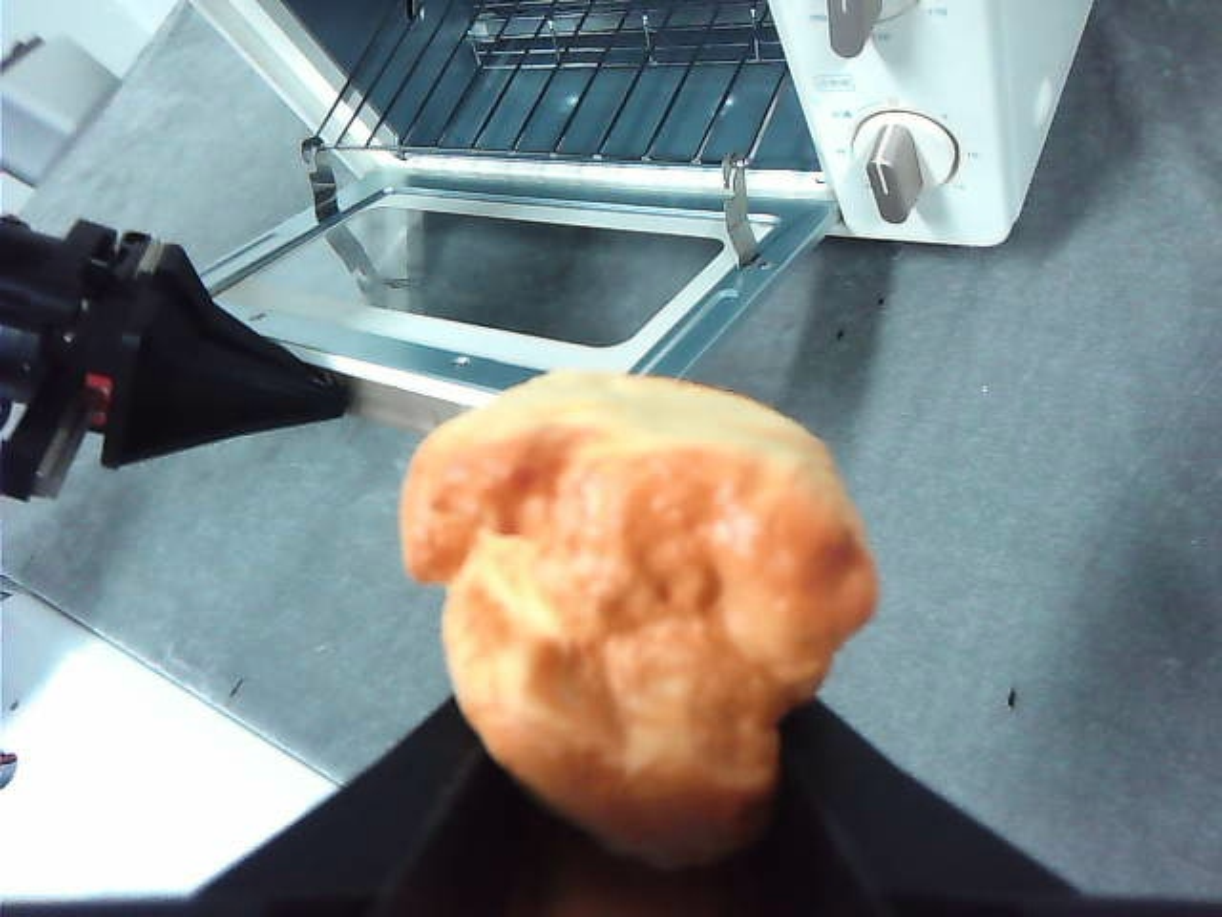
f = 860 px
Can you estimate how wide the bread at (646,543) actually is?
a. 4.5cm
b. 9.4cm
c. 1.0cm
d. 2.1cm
a
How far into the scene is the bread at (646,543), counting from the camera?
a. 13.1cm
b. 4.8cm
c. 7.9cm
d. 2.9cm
c
